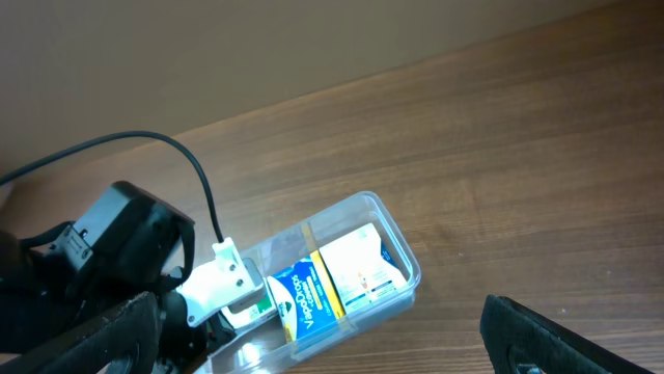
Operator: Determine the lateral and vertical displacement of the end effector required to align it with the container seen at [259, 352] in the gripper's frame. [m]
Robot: left by 0.090 and down by 0.302
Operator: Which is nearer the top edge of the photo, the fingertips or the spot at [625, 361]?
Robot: the fingertips
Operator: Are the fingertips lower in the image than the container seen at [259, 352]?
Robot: no
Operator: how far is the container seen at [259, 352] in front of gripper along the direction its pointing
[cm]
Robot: 23.0
